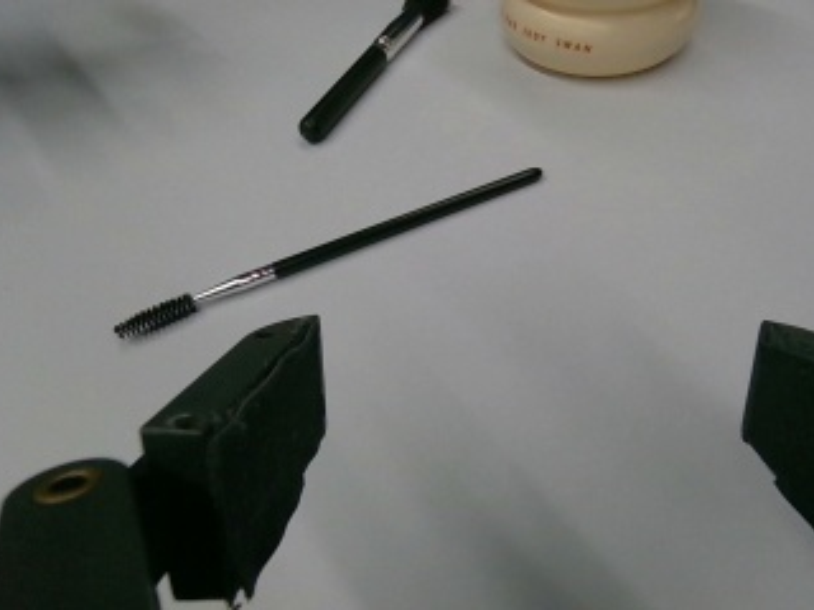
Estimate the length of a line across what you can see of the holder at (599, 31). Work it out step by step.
True span ≈ 8.9 cm
Edge pixels: (507, 39), (688, 39)
Apparent span = 688 - 507 = 181 px
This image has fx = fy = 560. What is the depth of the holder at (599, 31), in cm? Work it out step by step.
Distance = focal length × true span / apparent span = 560 × 8.9 / 181 = 27.5 cm
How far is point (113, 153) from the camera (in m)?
0.270
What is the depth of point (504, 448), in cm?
16.0
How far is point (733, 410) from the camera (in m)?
0.162
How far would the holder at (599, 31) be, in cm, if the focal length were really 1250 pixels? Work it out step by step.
Distance = focal length × true span / apparent span = 1250 × 8.9 / 181 = 61.5 cm
